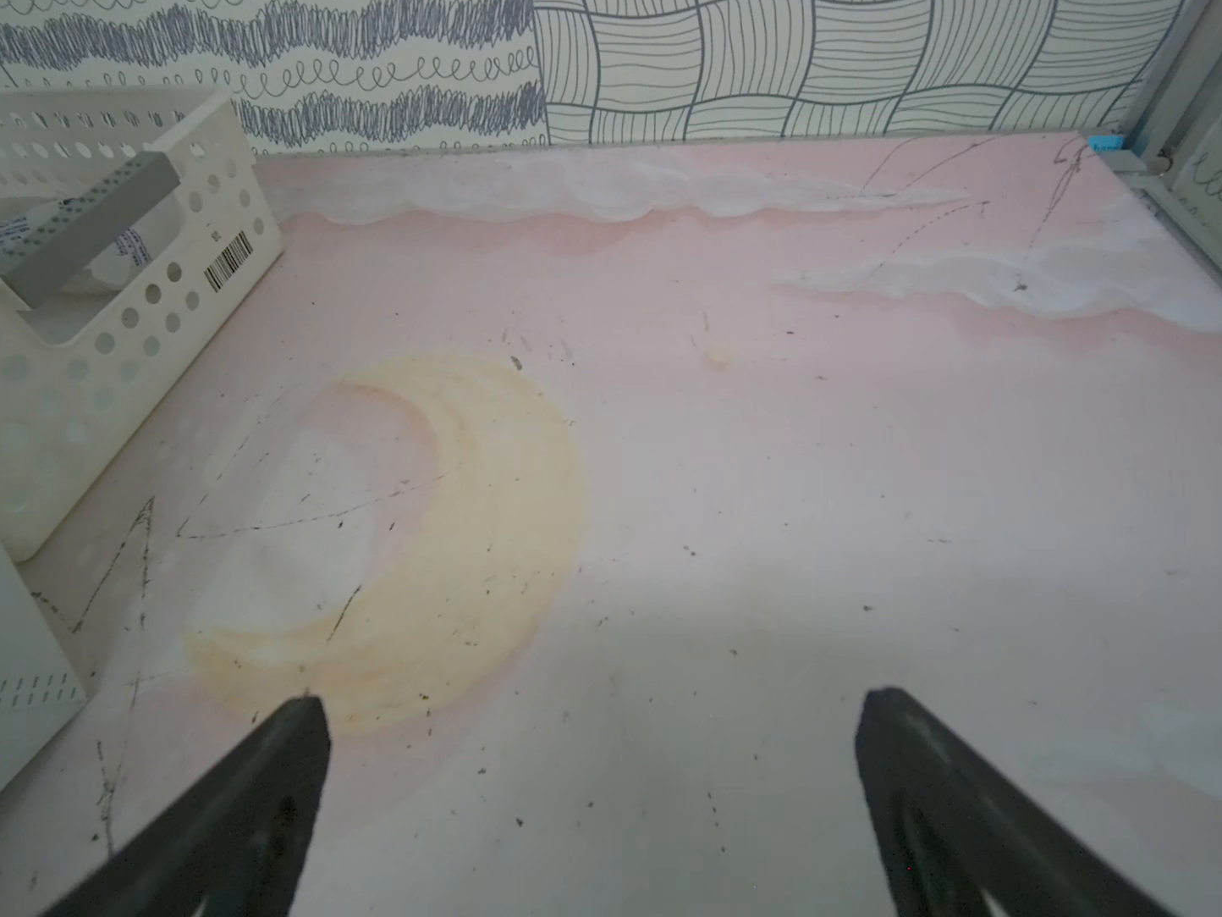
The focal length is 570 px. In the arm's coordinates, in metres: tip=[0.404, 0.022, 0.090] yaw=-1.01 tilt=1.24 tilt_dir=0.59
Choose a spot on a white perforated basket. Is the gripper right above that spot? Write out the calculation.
White perforated basket: at (33, 406)
Going straight down, the gripper lands at: (609, 821)
Error right in the image ≈ -0.205 m
Error up in the image ≈ 0.108 m
Image right, in the arm's axes = (cos(yaw), sin(yaw)) = (cos(-1.01), sin(-1.01)) = (0.532, -0.847)
Image up, in the arm's axes = (-sin(yaw), cos(yaw)) = (0.847, 0.532)
Move = error right · image right + error up · image up = -0.205 · (0.532, -0.847) + 0.108 · (0.847, 0.532) = (-0.018, 0.231) m
New position = tip + move = (0.404, 0.022) + (-0.018, 0.231) = (0.386, 0.253) m
Distance to move = √((-0.018)² + 0.231²) = 0.232 m
Lined up (within 0.02 m)? 0.232 ≥ 0.02, so no
